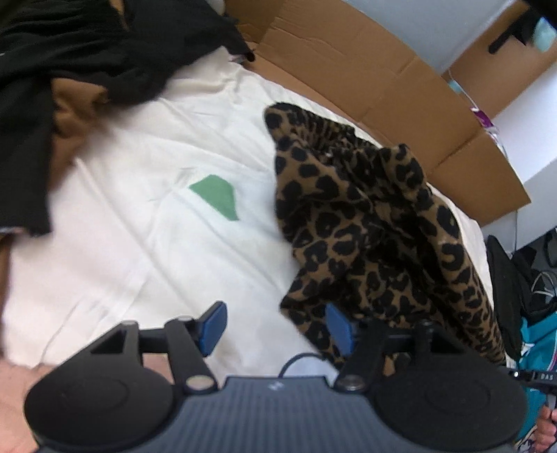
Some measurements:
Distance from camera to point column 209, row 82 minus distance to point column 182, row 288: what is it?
4.3 inches
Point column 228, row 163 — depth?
11.0 inches
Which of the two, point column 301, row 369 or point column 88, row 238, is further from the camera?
point column 301, row 369
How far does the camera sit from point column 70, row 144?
6.0 inches
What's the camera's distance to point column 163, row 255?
8.1 inches
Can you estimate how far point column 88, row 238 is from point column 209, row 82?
10.8 inches
